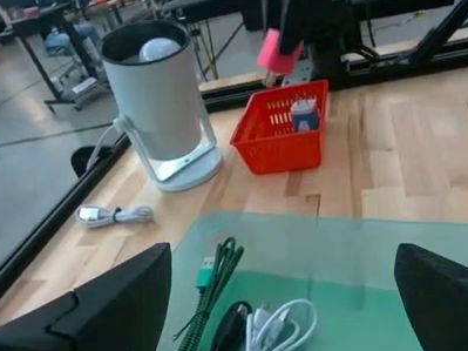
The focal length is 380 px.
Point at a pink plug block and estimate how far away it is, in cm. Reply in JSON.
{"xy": [279, 62], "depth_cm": 38.6}
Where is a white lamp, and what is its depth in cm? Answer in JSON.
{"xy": [147, 48], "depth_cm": 44.5}
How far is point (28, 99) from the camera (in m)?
4.64
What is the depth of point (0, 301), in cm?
42.9
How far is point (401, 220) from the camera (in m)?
0.36
